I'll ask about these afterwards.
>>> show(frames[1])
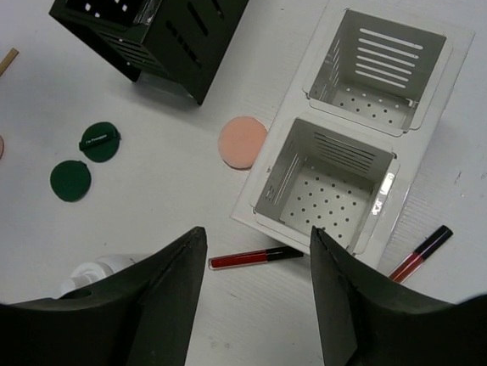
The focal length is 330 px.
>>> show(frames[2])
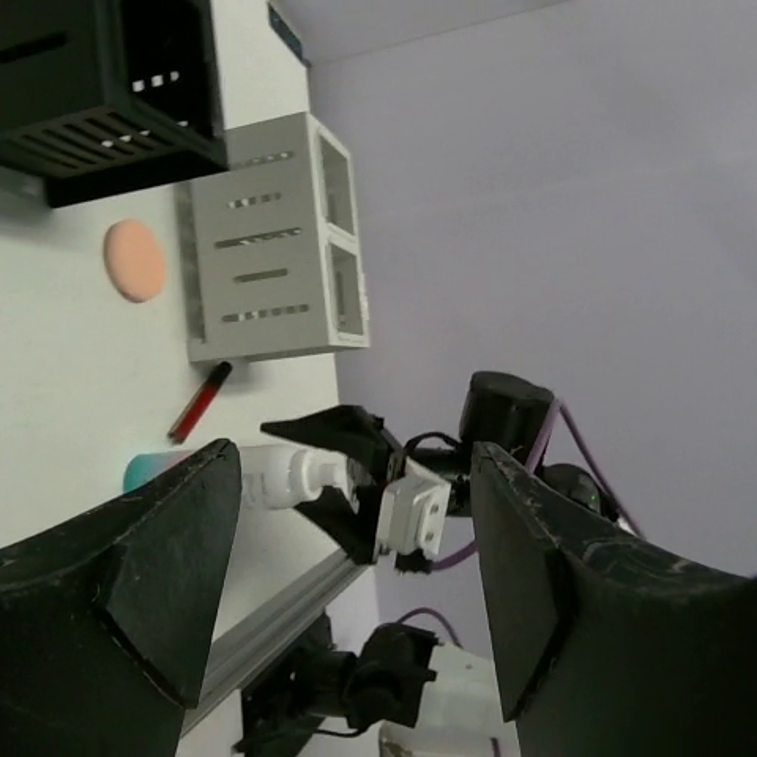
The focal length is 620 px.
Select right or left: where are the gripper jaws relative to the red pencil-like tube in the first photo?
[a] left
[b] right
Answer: a
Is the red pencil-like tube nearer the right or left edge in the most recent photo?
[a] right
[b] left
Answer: b
